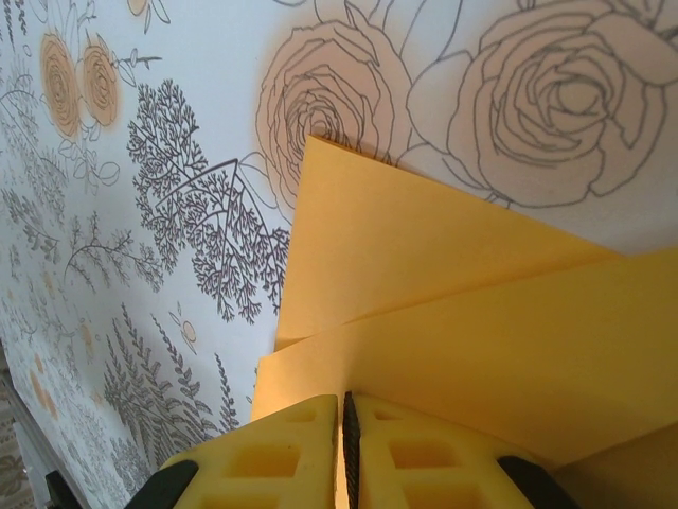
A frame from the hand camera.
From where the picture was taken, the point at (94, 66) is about 0.141 m away.
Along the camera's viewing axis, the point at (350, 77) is 0.074 m out.
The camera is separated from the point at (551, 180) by 0.056 m.
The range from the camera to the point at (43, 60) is 0.172 m.
